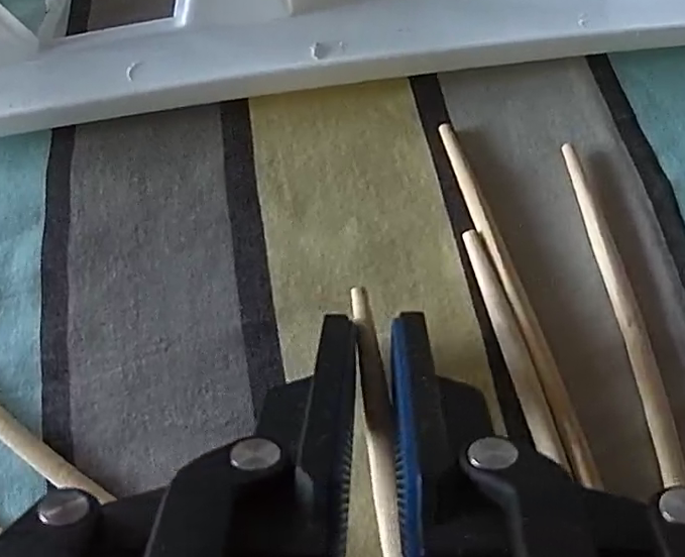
Q1. Farther one, point column 652, row 546 or point column 537, row 128?
A) point column 652, row 546 B) point column 537, row 128
A1. B

Q2. How long would a straight line from point column 272, row 427 to point column 155, row 242 be?
A) 30 cm B) 19 cm C) 11 cm D) 7 cm
A2. D

Q3. How far back from the lens is point column 210, row 98?
A) 3 cm B) 7 cm C) 2 cm D) 15 cm
A3. D

Q4. How much distance separates the camera from point column 272, row 427?
A) 5 cm B) 9 cm
A4. B

Q5. Could you work out the distance between point column 152, row 432 and point column 210, row 98?
A) 14 cm B) 8 cm
A5. B

